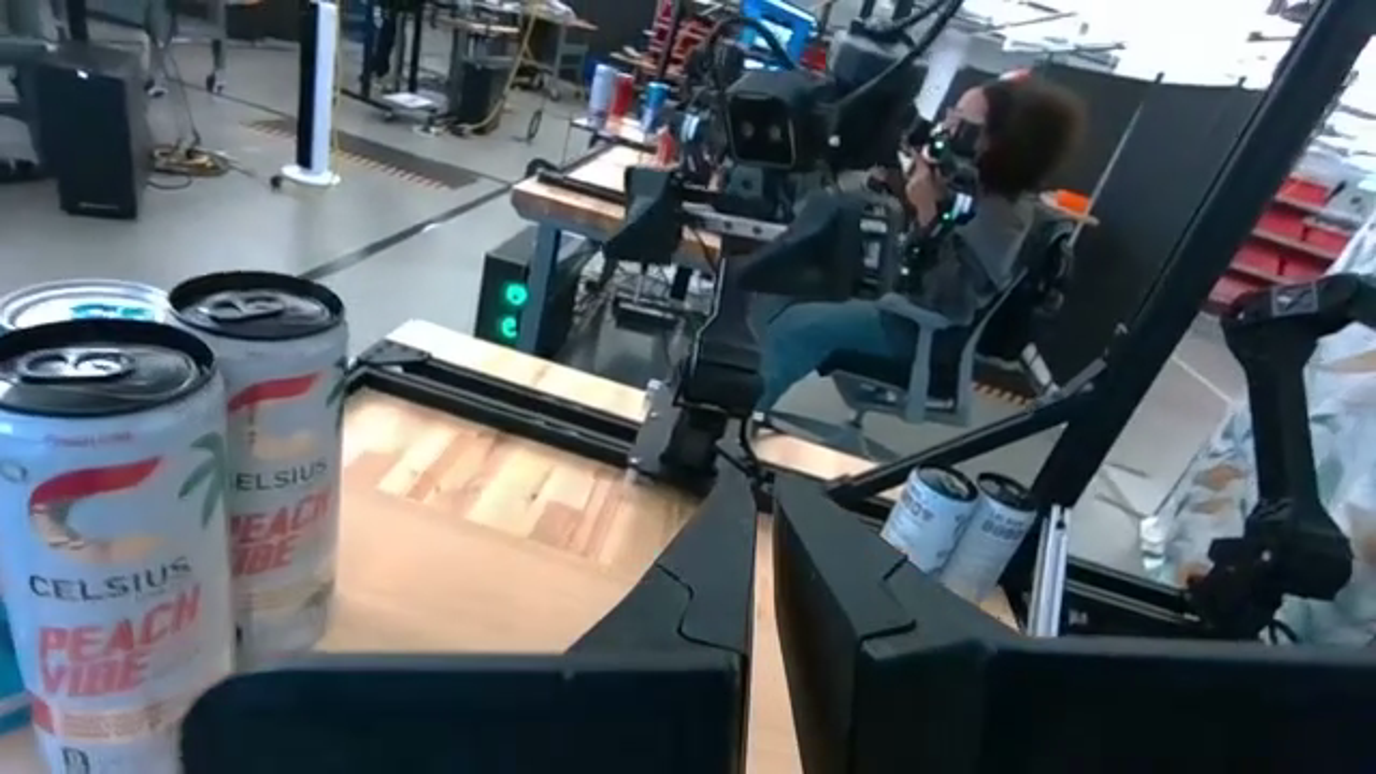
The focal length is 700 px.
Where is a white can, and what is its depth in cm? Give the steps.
Location: (934, 508)
Opposite edges: (899, 498), (959, 531)
Apparent size = √((959 − 899)² + (531 − 498)²) = 68 px
Actual size ≈ 5.4 cm
Distance = focal length × actual size / apparent size = 700 × 5.4 / 68 = 55.6 cm
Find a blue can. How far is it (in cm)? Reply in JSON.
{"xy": [656, 93], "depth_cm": 189.1}
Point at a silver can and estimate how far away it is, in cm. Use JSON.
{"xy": [74, 299], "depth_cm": 21.6}
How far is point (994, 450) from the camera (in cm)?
73.3
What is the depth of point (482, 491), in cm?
65.8
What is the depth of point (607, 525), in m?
0.661
